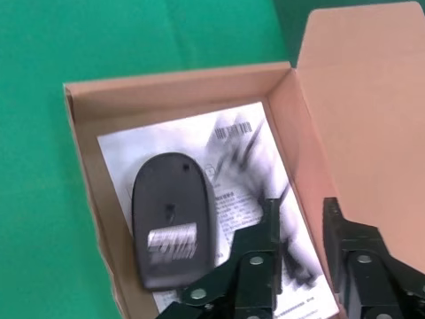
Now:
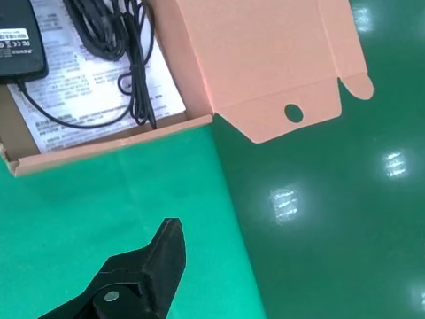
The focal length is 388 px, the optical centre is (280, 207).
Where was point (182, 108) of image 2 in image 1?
[335, 310]
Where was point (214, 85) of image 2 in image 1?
hidden
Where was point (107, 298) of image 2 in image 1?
on the gripper
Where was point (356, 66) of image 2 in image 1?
out of view
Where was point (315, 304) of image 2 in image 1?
out of view
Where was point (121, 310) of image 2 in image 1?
on the gripper
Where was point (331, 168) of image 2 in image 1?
out of view
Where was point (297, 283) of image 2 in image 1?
out of view
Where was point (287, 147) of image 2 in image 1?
out of view
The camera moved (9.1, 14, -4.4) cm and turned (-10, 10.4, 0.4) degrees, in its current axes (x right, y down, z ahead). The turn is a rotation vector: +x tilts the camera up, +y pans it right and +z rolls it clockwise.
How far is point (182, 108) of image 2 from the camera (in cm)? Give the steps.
Match in image 1: (335, 310)
Lens distortion: small
Without the rotation = (335, 310) rotated by (10, -10.4, -0.4) degrees = (264, 239)
Parallax in y = 239 − 108 = 131 px
Pixels from centre = 239 − 207 = 32 px
Depth = (focal length × move down − pixels from centre × move ahead) / parallax = (388 × 14 − 32 × (-4.4)) / 131 = (5432 − (-140.8)) / 131 = 5572.8 / 131 = 42.5 cm
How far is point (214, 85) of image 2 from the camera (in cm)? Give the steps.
Match in image 1: hidden, so can't triangulate
Estimated depth ≈ 39.1 cm
